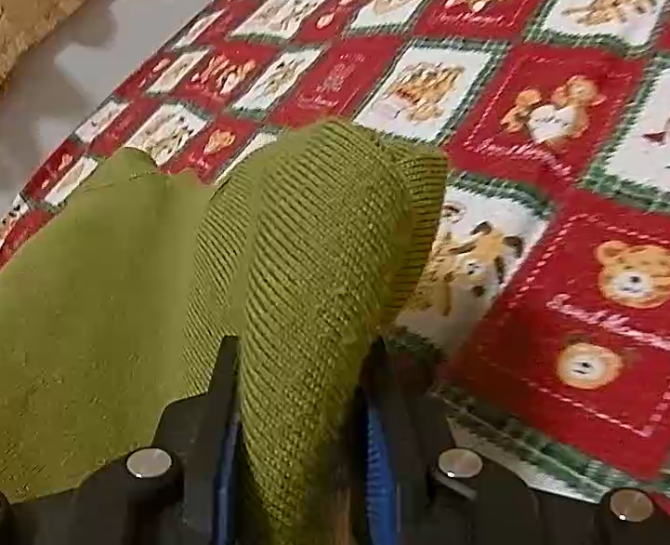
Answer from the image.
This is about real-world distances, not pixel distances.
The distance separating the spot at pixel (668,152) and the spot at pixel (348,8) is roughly 35 cm.
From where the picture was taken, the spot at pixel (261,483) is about 9 cm away.
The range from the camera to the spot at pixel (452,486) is 7 cm.
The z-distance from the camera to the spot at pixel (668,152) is 21 cm.
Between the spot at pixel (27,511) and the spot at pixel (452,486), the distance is 6 cm.
